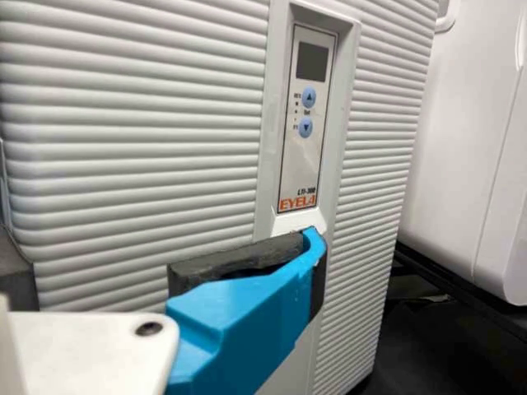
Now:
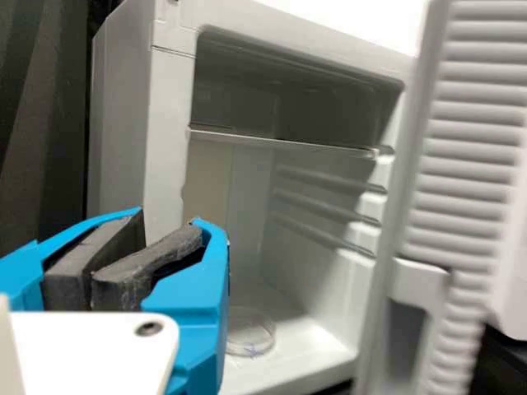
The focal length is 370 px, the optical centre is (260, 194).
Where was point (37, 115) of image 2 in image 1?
out of view
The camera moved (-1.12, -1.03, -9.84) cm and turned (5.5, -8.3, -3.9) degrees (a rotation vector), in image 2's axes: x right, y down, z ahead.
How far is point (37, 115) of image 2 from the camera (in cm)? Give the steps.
Match in image 1: out of view, so can't triangulate
Depth ~ 42.5 cm
